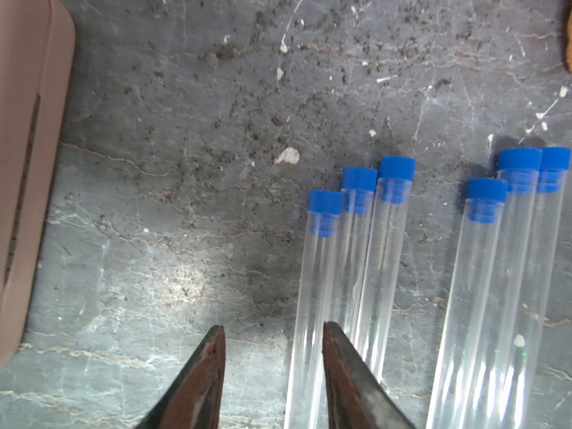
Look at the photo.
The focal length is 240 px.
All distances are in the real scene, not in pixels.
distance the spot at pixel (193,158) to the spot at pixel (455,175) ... 13.9 centimetres.
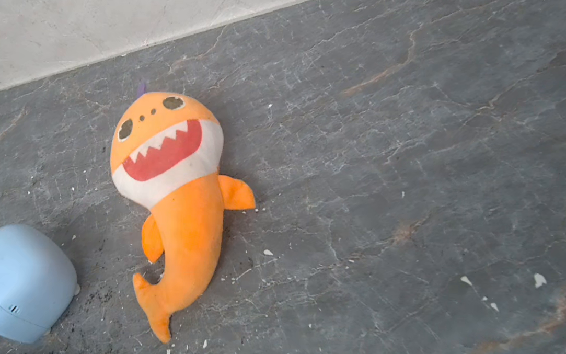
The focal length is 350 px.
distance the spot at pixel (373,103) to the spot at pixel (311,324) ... 23.5 centimetres.
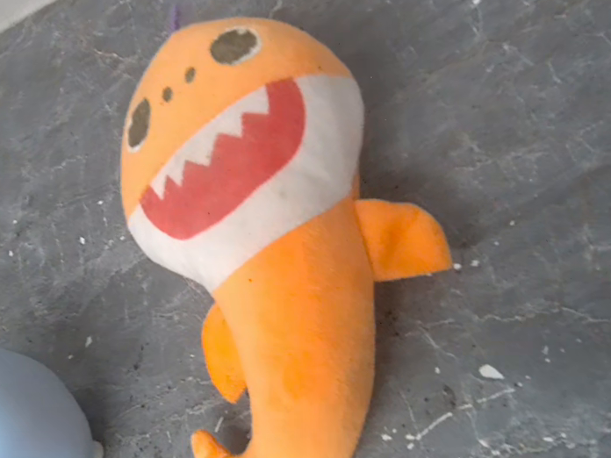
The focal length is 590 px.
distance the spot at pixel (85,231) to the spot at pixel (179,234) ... 16.7 centimetres.
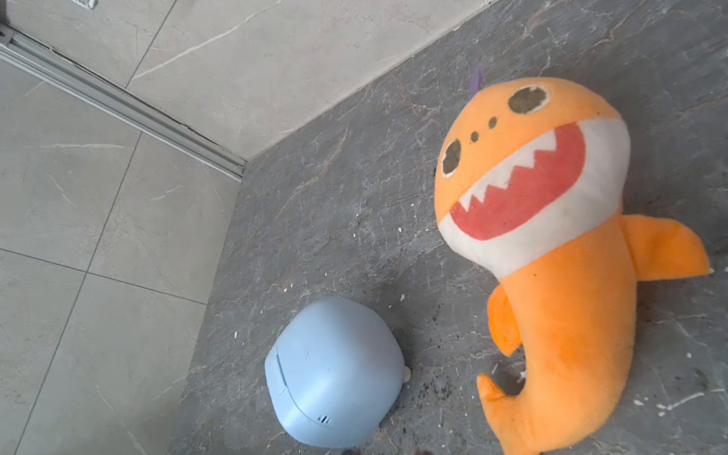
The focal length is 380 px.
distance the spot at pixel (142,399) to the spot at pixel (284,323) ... 36.9 centimetres.
